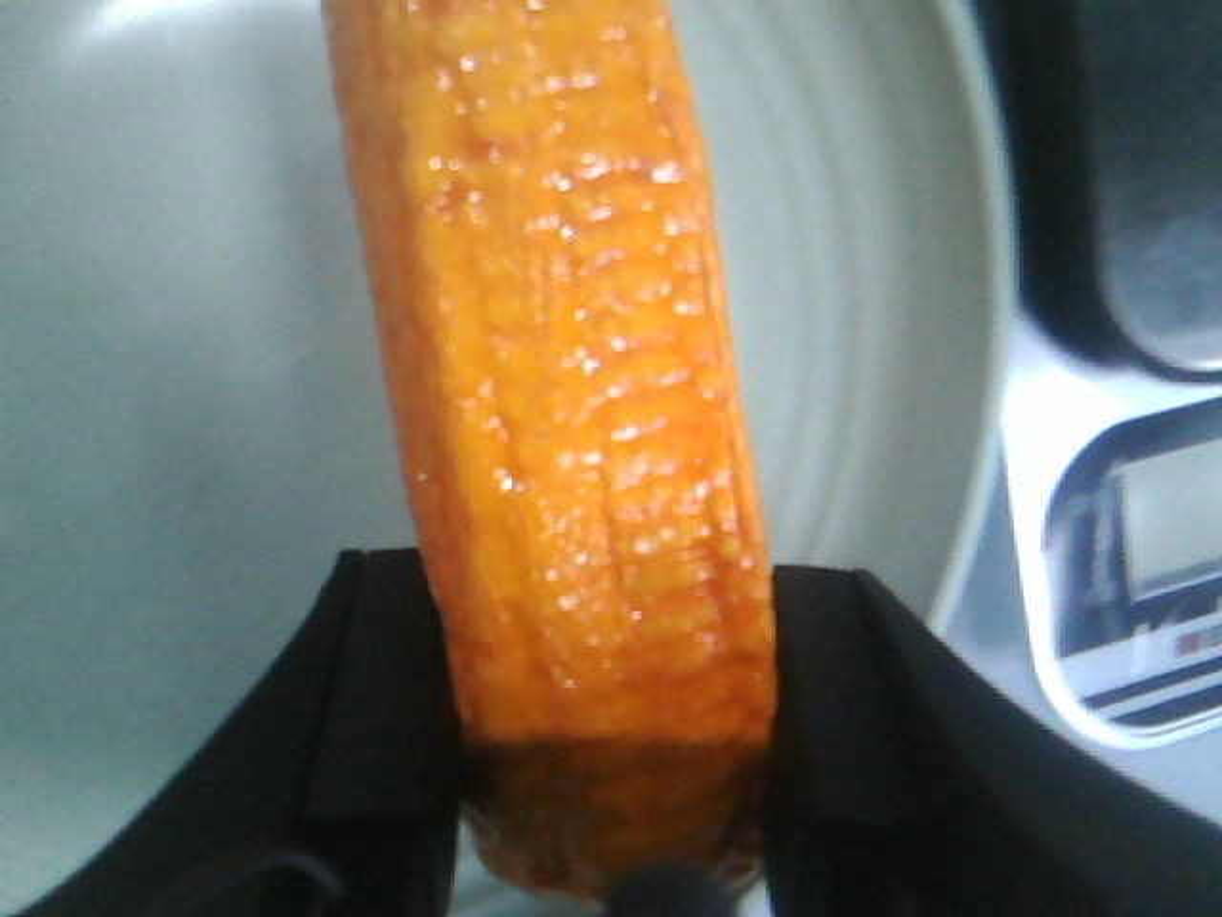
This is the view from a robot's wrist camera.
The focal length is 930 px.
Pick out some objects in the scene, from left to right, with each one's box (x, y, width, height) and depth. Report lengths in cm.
white plate: [0, 0, 1010, 911]; 13.6 cm
black plastic object: [23, 550, 435, 367]; 7.7 cm
black plastic object: [768, 567, 454, 350]; 8.1 cm
black plastic object: [978, 0, 244, 376]; 12.7 cm
white electronic device: [981, 0, 241, 747]; 14.6 cm

